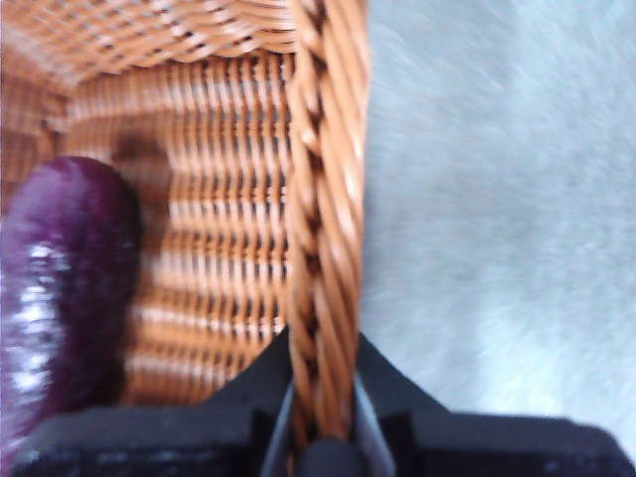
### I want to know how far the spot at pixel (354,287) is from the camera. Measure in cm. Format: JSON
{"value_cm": 8.9}

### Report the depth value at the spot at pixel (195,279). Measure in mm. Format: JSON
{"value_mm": 162}

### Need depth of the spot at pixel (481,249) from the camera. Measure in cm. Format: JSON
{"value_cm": 15.6}

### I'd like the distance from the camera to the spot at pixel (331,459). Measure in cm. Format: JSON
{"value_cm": 7.4}

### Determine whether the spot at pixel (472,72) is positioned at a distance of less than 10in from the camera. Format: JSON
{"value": true}

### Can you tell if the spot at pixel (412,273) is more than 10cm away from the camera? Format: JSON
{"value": true}

